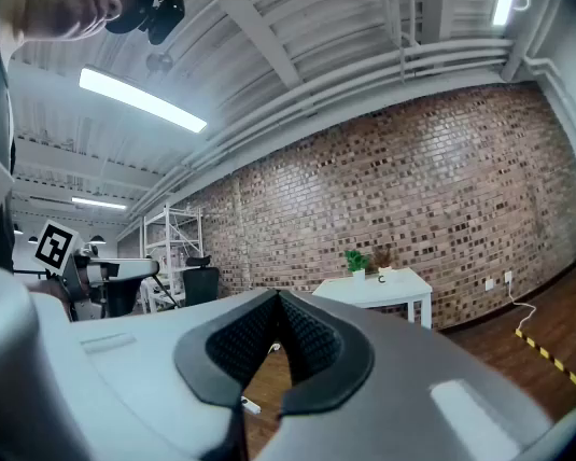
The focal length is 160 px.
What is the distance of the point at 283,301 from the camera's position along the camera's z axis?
0.10 meters

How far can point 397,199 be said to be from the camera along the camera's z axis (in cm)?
133.7

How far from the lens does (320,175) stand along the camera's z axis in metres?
1.67

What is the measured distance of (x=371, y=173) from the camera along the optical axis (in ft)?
4.71

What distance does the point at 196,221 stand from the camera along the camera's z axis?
2612mm

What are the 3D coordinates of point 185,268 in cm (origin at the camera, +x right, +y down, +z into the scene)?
(-137.5, 54.4, 198.3)

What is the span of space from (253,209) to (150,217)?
146.11 inches

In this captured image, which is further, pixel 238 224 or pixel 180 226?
pixel 180 226

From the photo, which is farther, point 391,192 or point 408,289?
point 391,192

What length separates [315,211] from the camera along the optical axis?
1.69m

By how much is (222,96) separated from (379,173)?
6.522 feet

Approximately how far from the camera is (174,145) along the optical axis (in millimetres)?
2093

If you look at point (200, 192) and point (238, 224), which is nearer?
point (238, 224)

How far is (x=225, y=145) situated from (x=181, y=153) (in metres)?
1.18

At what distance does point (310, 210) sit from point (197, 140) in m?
2.11

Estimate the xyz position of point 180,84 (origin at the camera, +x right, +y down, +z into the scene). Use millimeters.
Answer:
(-1186, -1581, 1169)

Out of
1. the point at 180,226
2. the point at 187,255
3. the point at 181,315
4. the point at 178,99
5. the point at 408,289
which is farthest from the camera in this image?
the point at 180,226

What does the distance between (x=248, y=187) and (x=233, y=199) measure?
30.7cm

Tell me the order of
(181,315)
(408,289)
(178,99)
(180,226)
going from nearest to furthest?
(181,315), (408,289), (178,99), (180,226)

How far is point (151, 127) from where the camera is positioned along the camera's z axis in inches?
62.25

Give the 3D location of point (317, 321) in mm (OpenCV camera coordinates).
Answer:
(14, 45, 76)

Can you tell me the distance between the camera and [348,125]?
152.5 cm

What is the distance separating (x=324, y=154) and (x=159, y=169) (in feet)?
10.47
